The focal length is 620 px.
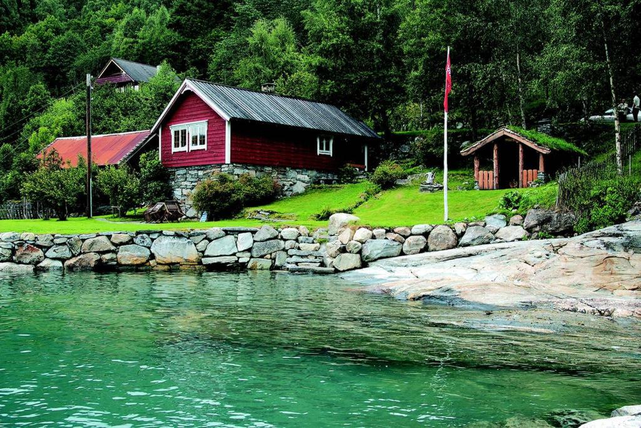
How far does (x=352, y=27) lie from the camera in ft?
153

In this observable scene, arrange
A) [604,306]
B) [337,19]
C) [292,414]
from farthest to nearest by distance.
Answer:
[337,19] > [604,306] > [292,414]

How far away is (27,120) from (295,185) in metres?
43.8

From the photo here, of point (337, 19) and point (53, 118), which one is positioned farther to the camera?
point (53, 118)

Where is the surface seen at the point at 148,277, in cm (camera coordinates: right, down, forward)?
(-583, 214, 2084)

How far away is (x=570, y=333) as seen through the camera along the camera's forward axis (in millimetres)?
11633

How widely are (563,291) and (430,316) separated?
12.4 ft

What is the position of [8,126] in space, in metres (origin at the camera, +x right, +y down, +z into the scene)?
(-34.40, -9.59, 68.00)

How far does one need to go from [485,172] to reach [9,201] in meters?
30.9

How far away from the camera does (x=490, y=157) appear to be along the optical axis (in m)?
39.2

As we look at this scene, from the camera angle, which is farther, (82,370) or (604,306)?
(604,306)

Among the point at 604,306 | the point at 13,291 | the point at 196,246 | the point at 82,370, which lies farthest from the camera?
the point at 196,246

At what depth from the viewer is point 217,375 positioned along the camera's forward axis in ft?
29.2

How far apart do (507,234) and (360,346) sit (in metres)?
12.1

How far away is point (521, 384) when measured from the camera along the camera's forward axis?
8.45m

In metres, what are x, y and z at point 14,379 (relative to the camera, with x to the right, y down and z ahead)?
(-4.25, 2.30, 8.57)

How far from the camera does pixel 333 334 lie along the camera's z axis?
11680mm

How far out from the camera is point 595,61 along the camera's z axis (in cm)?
2988

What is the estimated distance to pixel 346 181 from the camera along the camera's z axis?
40.1 metres

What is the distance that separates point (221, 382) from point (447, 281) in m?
9.23

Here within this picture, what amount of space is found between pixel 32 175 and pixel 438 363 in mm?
31019

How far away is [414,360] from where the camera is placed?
9.77 meters
